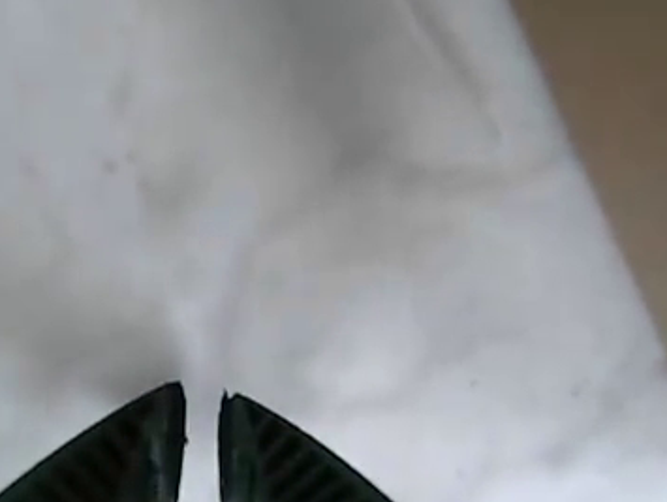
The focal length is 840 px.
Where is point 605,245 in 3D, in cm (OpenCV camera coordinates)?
(4.2, -0.1, 13.7)

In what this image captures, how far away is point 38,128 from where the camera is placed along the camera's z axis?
0.389ft

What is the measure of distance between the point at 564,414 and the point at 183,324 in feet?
0.21

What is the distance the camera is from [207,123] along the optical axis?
124 mm

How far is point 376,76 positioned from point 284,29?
0.58 inches

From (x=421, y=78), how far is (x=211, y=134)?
0.102ft

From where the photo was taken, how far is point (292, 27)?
122mm

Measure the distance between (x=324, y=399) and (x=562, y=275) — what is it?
4.2 centimetres

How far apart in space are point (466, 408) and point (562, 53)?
0.06 m

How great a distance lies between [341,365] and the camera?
133 mm

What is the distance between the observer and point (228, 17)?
0.397ft

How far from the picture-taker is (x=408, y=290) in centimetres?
13.2

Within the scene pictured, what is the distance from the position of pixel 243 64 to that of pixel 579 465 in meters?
0.09

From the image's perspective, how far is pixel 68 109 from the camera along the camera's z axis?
0.390ft

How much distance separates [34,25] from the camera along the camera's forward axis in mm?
117

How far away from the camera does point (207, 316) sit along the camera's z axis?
12.8 centimetres

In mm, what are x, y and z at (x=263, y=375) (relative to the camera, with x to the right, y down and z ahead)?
(-11, 20, 132)

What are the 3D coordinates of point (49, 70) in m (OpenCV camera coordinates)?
(-0.040, -0.025, 0.118)
